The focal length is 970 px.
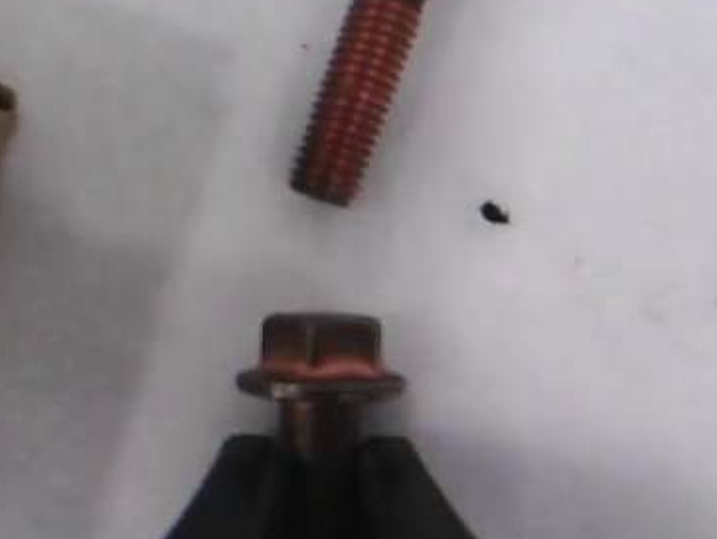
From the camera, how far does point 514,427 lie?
124 mm

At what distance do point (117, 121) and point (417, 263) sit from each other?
0.04 metres

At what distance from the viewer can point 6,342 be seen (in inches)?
4.92

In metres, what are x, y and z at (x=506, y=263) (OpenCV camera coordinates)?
(0.019, -0.001, 0.126)

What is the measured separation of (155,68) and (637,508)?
0.273 feet

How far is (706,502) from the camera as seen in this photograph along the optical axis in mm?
124

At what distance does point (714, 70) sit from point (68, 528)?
0.331 feet

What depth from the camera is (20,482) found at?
0.406 feet

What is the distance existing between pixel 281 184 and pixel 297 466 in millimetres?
36

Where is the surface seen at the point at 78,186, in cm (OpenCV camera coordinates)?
(-3.7, -1.1, 12.6)

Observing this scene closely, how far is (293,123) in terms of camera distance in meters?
0.13

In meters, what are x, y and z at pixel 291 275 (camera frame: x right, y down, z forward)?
(-0.009, 0.001, 0.125)

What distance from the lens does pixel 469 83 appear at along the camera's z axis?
0.13m

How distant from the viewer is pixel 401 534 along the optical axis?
9.3 cm

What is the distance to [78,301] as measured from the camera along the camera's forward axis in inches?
4.93

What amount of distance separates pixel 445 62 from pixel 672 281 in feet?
0.13

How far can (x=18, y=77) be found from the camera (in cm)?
12.7

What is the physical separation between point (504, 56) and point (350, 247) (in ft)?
0.10
